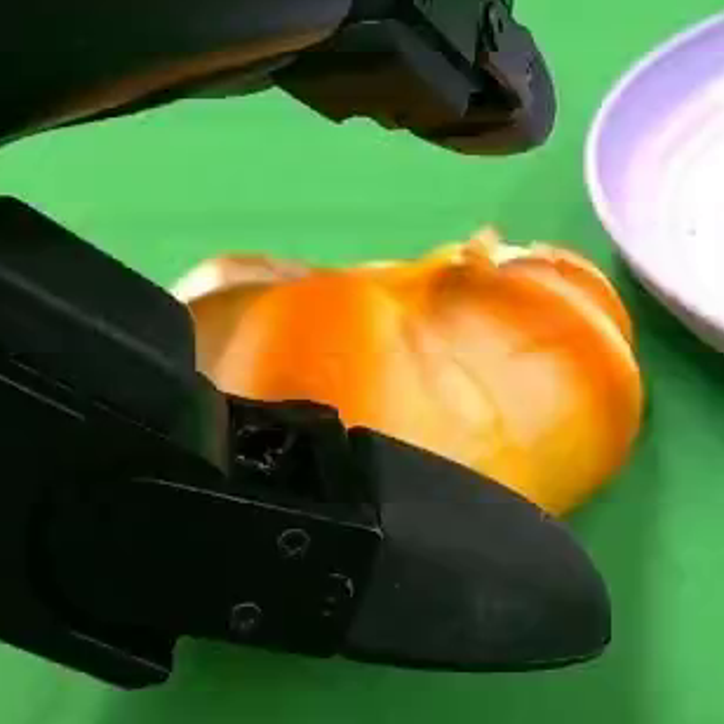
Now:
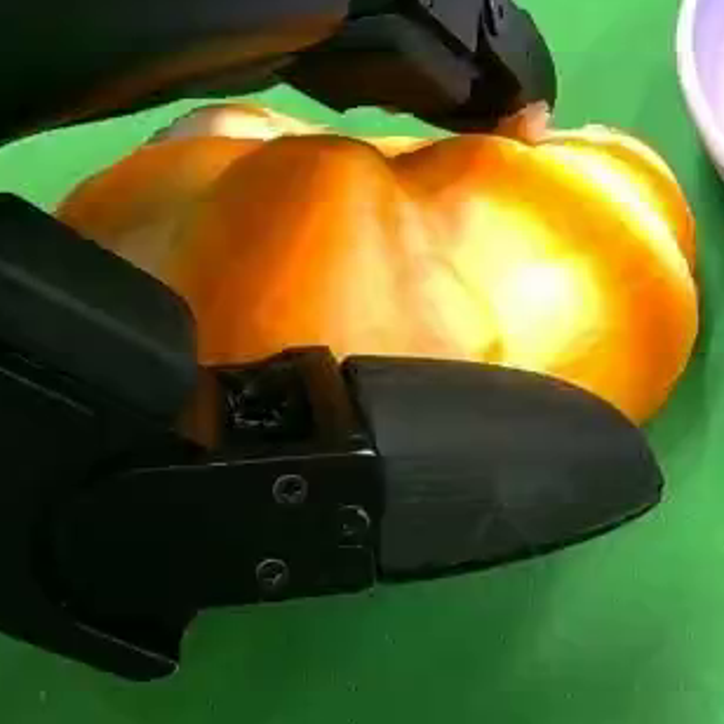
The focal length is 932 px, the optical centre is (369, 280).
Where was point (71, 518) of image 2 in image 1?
on the gripper
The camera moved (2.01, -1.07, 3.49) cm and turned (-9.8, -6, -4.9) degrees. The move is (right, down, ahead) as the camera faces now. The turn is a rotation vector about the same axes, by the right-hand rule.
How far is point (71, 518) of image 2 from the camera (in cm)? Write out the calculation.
In image 1: it moves with the camera, so can't triangulate
Depth by eye ≈ 7.8 cm
